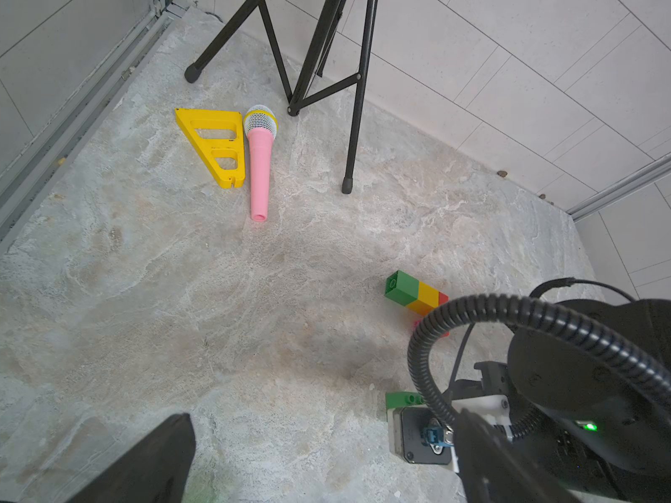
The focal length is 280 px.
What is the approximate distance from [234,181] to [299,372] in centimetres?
25.2

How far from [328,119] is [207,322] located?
0.423 metres

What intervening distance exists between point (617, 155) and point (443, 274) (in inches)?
24.98

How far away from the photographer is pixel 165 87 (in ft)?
1.380

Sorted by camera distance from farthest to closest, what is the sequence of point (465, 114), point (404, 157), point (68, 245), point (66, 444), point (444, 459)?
point (465, 114) → point (404, 157) → point (68, 245) → point (66, 444) → point (444, 459)

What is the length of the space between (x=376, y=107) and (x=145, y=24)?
1.498 feet

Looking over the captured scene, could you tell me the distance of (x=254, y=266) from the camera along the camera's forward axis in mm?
352

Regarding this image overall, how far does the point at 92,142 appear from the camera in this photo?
334 mm

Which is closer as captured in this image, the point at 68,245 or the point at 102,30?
the point at 68,245

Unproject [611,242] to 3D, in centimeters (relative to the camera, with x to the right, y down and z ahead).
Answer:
(73.1, -2.1, 77.5)

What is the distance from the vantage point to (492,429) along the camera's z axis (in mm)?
79

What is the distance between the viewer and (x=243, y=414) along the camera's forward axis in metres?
0.275

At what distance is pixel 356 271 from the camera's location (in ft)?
1.372

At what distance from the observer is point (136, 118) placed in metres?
0.375

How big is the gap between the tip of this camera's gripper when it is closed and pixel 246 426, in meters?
0.227

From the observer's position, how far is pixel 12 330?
0.754 feet

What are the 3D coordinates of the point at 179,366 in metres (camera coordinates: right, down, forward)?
(-0.156, 0.108, 0.270)

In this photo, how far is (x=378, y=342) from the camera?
37.9cm

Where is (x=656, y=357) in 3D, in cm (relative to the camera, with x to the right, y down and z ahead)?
(13.0, 4.0, 11.7)

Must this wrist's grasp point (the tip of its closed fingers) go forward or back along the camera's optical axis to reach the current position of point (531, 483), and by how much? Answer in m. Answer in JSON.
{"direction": "back", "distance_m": 0.033}

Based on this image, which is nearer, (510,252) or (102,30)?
(102,30)

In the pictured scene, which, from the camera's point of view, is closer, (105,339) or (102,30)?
(105,339)

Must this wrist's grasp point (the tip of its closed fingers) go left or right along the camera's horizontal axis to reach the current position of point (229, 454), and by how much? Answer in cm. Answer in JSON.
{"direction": "left", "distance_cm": 9.7}

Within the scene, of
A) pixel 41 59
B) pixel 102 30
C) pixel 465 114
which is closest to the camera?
pixel 41 59

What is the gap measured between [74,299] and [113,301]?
3.0 centimetres

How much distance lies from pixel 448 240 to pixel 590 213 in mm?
605

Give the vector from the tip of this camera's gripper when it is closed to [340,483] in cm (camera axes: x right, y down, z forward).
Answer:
(0.9, 17.3, 19.2)
